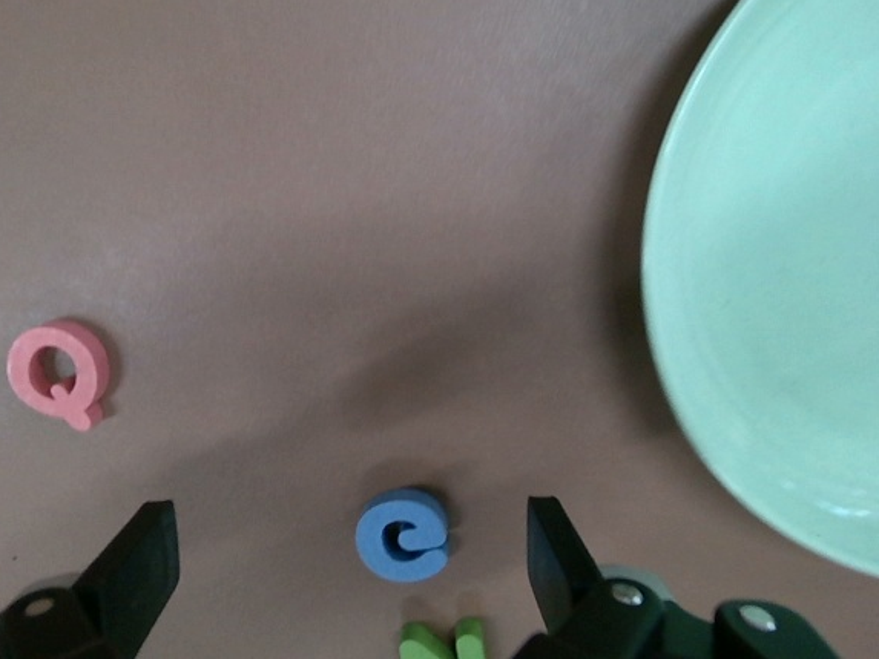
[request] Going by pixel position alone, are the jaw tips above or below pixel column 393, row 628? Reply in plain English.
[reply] The jaw tips appear above pixel column 393, row 628 in the photo.
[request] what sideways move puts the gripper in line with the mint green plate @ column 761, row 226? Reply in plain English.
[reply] Measured sideways from the fingers, the position of the mint green plate is 12.0 cm right.
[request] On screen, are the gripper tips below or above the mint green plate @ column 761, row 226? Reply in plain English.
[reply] In the photo, the gripper tips are below the mint green plate @ column 761, row 226.
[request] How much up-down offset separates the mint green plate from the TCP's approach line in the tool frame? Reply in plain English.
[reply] Seen from the wrist camera, the mint green plate sits off the gripper axis vertically, at 7.8 cm up.
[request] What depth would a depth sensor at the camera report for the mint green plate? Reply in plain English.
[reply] From the lens, the mint green plate is about 17.3 cm away.
